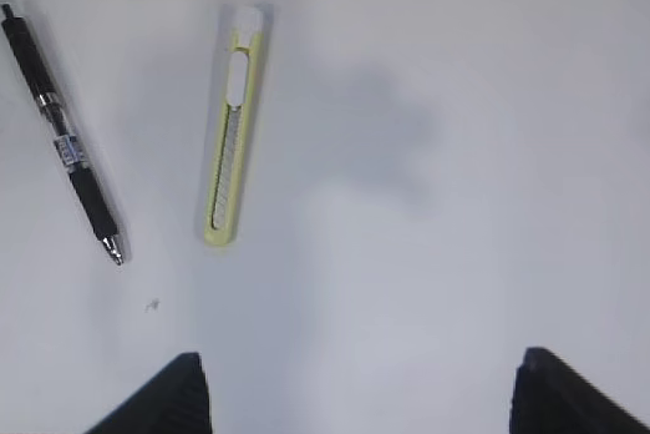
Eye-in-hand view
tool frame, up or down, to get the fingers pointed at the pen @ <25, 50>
up
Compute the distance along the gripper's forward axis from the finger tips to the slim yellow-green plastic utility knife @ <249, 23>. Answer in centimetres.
24.0 cm
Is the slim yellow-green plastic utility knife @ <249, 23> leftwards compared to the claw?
yes
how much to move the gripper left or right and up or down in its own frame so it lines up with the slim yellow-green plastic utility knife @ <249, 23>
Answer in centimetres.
left by 5.2 cm / up by 4.4 cm
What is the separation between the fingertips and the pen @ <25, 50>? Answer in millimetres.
289 mm
